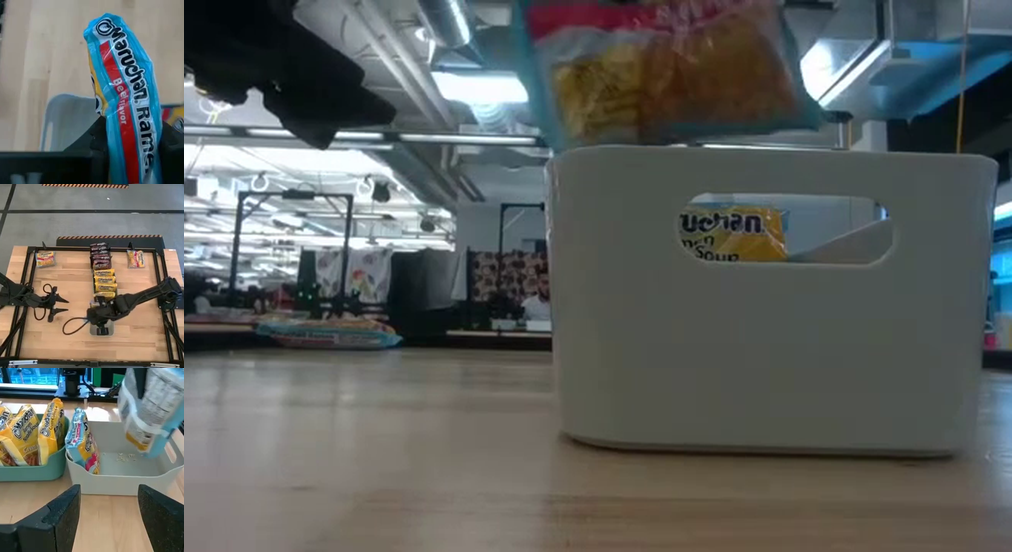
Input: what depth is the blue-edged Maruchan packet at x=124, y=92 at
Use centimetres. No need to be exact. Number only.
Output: 7
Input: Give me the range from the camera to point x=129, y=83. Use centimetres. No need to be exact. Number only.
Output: 7
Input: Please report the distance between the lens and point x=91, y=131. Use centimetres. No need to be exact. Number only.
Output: 8
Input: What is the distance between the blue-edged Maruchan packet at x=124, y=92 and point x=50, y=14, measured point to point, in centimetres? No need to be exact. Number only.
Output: 29
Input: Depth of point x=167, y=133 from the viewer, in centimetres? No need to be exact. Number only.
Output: 7
